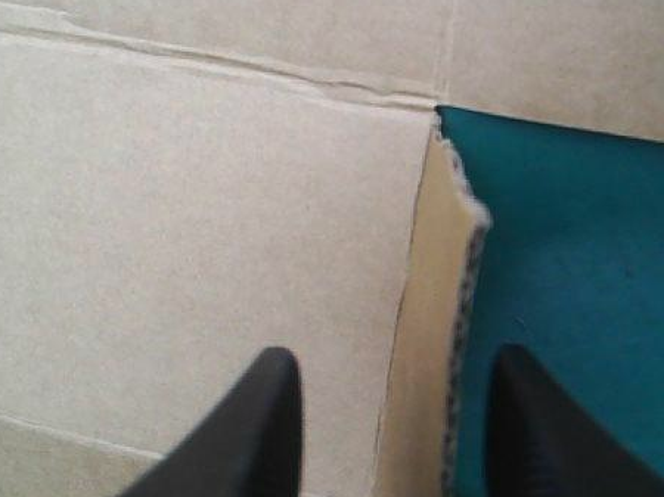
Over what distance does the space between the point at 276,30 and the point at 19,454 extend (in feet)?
0.510

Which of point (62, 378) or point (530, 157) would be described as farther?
point (62, 378)

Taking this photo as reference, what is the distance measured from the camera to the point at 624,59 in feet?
0.450

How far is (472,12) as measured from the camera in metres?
0.143

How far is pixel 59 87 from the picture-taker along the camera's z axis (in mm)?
181

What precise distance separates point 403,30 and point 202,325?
0.093 metres

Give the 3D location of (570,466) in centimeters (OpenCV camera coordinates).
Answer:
(2.7, 2.5, 8.2)

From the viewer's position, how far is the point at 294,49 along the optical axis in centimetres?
15.8

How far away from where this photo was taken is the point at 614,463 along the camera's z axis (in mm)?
83

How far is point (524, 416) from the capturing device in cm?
9.5

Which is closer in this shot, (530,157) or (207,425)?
(207,425)

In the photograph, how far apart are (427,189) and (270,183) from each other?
38mm

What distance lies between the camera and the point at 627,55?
137 mm

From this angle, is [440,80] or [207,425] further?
[440,80]

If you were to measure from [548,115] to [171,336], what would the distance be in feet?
0.373

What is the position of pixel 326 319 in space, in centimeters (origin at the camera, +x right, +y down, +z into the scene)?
(-0.1, 1.8, 18.2)

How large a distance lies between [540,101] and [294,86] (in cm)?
5.4

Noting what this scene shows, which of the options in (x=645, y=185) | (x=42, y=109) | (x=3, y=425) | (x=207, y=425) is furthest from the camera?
(x=3, y=425)

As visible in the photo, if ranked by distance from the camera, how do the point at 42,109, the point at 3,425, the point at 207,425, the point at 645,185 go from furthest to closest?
the point at 3,425, the point at 42,109, the point at 645,185, the point at 207,425

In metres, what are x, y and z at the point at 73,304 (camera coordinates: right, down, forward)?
(-0.070, 0.015, 0.205)

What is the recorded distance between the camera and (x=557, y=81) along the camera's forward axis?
0.143 metres

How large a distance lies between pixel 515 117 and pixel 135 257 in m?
0.104

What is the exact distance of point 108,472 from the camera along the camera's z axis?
0.732 feet
